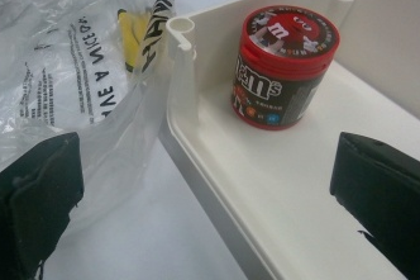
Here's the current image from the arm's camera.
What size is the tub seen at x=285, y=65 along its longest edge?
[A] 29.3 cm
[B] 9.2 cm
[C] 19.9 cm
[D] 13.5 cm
B

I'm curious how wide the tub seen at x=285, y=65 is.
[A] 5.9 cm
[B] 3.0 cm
A

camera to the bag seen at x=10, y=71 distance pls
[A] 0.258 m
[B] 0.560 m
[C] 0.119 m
A

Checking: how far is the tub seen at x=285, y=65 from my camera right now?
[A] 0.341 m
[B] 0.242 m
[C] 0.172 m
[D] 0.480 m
C

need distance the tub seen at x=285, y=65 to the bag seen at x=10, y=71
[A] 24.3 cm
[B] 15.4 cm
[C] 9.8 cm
A

